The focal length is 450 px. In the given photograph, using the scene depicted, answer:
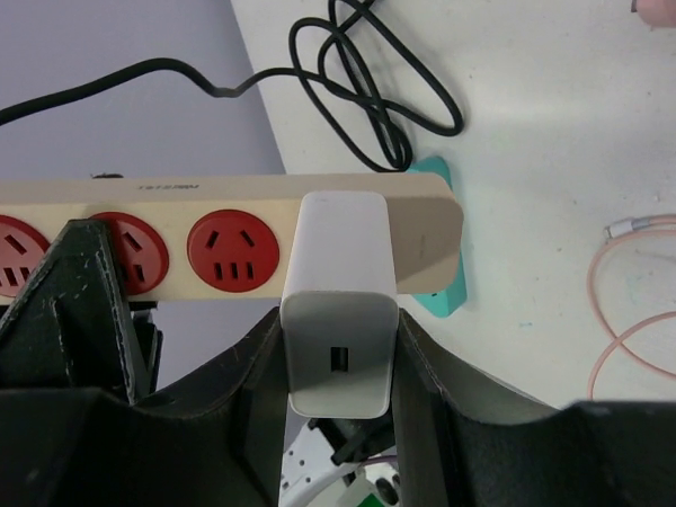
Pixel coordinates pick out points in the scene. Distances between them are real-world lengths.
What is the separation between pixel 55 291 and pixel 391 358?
0.424ft

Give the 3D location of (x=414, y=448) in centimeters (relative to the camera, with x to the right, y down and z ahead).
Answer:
(1.6, 4.1, 9.1)

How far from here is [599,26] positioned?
0.233 m

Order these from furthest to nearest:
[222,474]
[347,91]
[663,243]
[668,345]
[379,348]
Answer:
[347,91], [668,345], [663,243], [379,348], [222,474]

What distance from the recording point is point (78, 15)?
524mm

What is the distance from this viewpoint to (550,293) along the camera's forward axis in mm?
338

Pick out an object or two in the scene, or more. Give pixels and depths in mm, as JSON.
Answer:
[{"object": "white plug", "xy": [338, 279], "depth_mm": 117}, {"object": "strip", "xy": [201, 189], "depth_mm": 173}]

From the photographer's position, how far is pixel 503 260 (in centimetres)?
36.7

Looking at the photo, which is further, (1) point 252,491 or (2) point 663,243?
(2) point 663,243

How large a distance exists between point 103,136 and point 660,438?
64.0 cm

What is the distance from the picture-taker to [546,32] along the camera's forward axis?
258 mm

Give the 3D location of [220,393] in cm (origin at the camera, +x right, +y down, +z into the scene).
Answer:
(-2.0, 2.4, 7.7)

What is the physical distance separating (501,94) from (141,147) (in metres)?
0.470

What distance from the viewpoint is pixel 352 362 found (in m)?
0.123

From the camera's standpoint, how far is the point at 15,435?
3.2 centimetres

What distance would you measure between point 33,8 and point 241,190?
1.684 feet

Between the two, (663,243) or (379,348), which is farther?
(663,243)

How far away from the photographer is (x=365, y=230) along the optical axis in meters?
0.139
